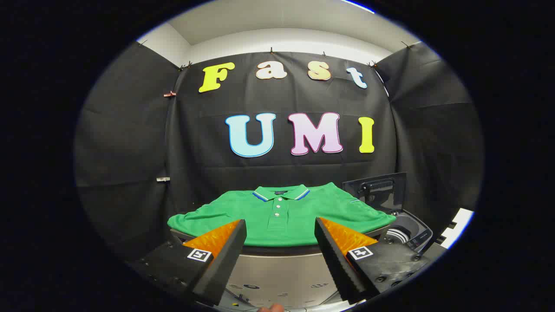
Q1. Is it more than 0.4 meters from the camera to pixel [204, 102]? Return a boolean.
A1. True

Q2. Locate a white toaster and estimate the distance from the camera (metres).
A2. I can't spot any white toaster.

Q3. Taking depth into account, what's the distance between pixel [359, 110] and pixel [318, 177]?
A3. 0.685 meters.

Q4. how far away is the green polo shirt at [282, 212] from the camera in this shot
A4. 0.273 meters.

